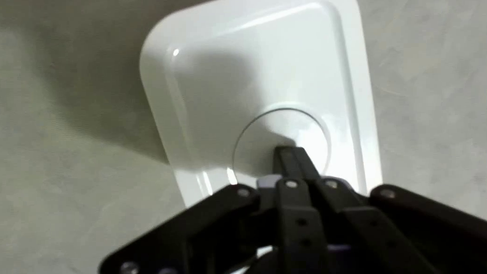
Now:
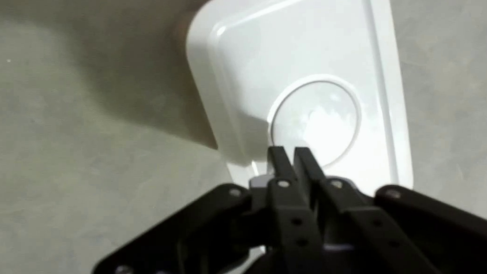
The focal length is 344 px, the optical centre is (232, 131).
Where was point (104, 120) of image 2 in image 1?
[69, 136]
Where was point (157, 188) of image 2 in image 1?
[123, 211]
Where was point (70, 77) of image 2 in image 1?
[34, 88]
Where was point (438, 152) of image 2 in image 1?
[418, 184]
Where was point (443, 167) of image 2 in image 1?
hidden
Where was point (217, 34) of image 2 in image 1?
[178, 51]
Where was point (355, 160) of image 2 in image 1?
hidden
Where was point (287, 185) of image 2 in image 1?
on the gripper
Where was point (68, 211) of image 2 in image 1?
[23, 232]
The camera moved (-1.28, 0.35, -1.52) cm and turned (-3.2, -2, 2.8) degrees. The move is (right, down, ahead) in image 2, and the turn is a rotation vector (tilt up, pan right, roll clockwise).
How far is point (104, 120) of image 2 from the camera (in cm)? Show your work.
In image 1: (69, 136)
Lens distortion: small
Corrected for the turn = (69, 136) rotated by (3.2, 2, -2.8) degrees = (83, 124)
Shift in x = 83 - 104 = -21 px
Pixels from centre = 83 - 232 = -149 px
Depth = (focal length × move right - pixels from centre × move ahead) / shift = (344 × (-1.28) - (-149) × (-1.52)) / (-21) = (-440.32 - 226.48) / (-21) = -666.8 / (-21) = 31.8 cm
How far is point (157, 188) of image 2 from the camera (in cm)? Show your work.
In image 1: (123, 211)
Lens distortion: small
Corrected for the turn = (123, 211) rotated by (3.2, 2, -2.8) degrees = (141, 195)
Shift in x = 141 - 157 = -16 px
Pixels from centre = 141 - 232 = -91 px
Depth = (focal length × move right - pixels from centre × move ahead) / shift = (344 × (-1.28) - (-91) × (-1.52)) / (-16) = (-440.32 - 138.32) / (-16) = -578.64 / (-16) = 36.2 cm
